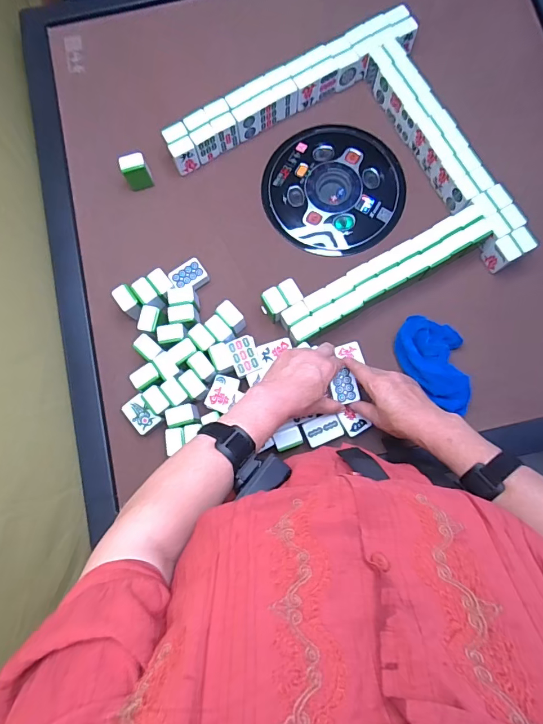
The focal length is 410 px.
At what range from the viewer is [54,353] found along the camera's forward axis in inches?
24.12

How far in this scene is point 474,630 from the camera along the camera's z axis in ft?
0.743

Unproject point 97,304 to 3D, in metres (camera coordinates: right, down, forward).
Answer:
(-0.274, -0.091, 0.641)

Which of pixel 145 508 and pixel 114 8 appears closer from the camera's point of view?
pixel 145 508

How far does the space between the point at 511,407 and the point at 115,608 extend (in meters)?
0.622

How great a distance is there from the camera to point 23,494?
0.478 meters

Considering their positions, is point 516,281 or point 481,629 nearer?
point 481,629

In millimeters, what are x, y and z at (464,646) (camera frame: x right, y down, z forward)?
(105, 154, 220)

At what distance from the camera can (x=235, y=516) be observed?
32.0cm

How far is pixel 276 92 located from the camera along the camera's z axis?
0.645 metres

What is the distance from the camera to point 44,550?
0.484 m

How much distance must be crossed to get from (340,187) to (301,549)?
586mm

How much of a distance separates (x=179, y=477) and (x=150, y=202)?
501 mm

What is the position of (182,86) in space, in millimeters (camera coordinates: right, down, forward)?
(-158, -492, 725)

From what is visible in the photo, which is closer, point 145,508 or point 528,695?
point 528,695

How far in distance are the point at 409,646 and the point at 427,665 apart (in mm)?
11

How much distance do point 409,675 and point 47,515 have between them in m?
0.463

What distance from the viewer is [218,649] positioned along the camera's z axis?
0.221m

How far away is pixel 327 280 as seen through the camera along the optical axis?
1.965 feet

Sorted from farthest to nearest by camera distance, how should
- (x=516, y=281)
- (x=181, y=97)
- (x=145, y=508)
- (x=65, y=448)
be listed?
(x=181, y=97) → (x=516, y=281) → (x=65, y=448) → (x=145, y=508)

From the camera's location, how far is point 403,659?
0.211 meters

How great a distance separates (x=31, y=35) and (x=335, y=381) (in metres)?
0.798

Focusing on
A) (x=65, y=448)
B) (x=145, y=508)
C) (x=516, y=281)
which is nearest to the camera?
(x=145, y=508)
